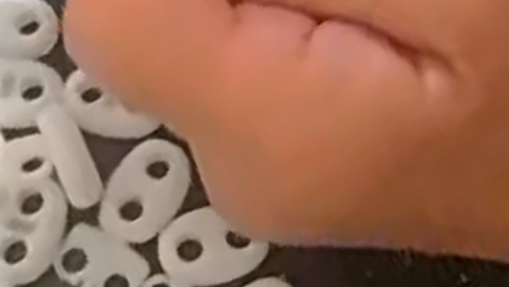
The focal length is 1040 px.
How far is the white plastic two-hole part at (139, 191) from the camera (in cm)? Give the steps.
Edge pixels: (169, 141), (120, 239)
Actual size: about 2.3 cm
Size in pixels = sqrt((169 - 120)^2 + (239 - 141)^2) = 110 px
Distance from the camera = focal length * actual size / size in pixels = 1040 * 2.3 / 110 = 21.7 cm
